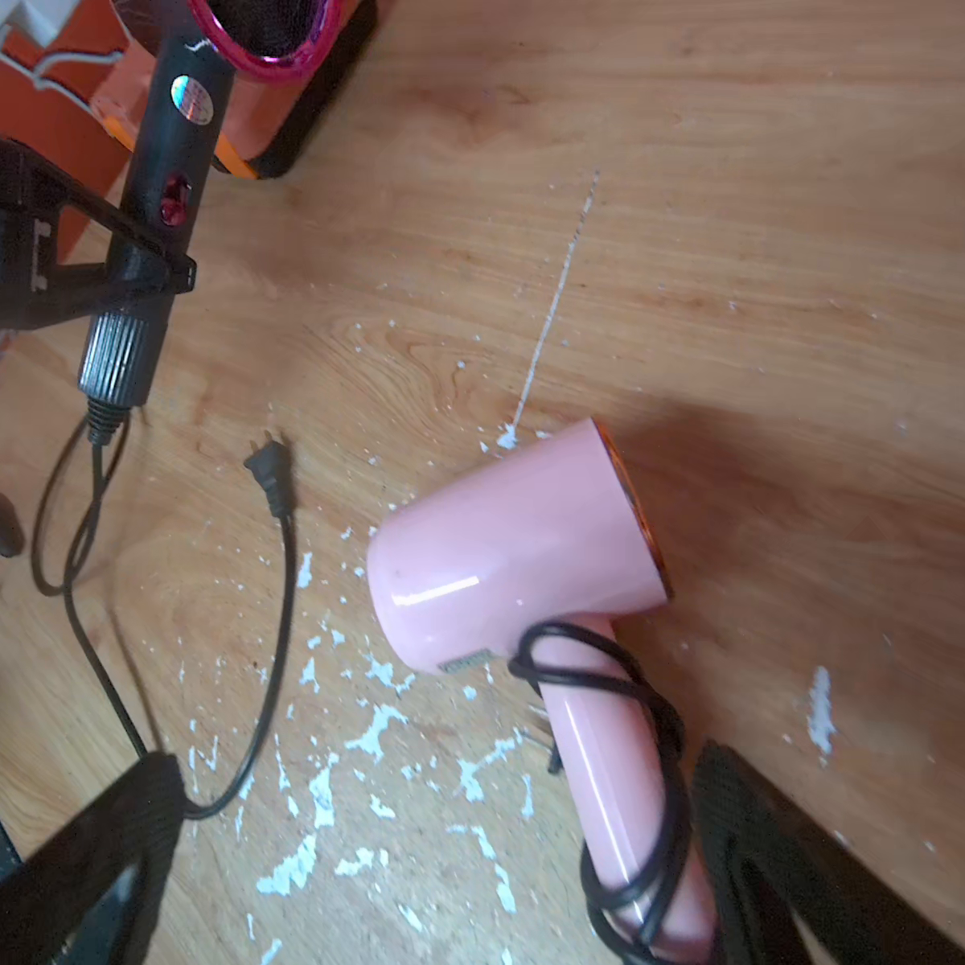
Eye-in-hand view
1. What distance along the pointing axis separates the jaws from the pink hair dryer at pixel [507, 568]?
Estimated 103 mm.
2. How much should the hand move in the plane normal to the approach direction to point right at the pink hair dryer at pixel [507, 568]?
You'd move 24 mm to the right and 33 mm down.
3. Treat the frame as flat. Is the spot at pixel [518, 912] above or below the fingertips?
In the frame, the spot at pixel [518, 912] is below the fingertips.
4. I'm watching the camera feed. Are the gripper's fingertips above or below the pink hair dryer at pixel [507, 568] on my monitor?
In the image, the gripper's fingertips are below the pink hair dryer at pixel [507, 568].
